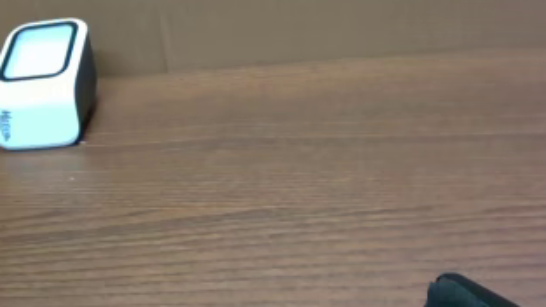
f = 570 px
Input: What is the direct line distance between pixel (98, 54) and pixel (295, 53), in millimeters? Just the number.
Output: 226
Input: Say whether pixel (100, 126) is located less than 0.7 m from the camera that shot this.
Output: yes
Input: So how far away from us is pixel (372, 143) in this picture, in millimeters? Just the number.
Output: 476
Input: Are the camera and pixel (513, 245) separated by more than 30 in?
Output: no
